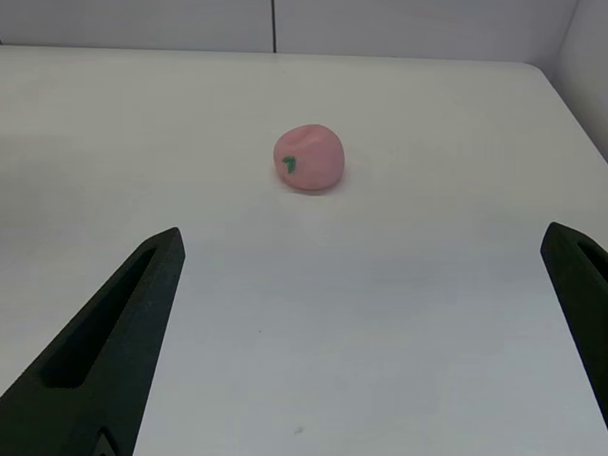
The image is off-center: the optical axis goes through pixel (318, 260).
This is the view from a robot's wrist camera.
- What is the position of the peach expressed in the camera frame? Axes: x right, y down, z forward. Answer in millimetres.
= (-9, -89, 408)
